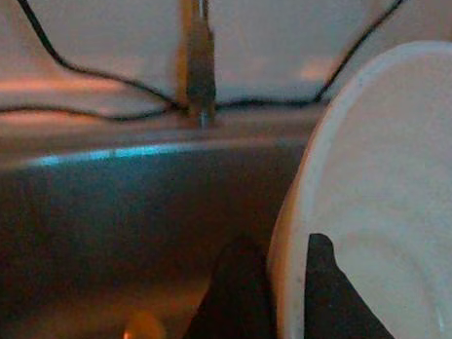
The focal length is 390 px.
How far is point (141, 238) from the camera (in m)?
0.374
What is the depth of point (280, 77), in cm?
43.6
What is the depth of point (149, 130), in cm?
37.0
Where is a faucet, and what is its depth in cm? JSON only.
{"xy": [200, 78], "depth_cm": 34.5}
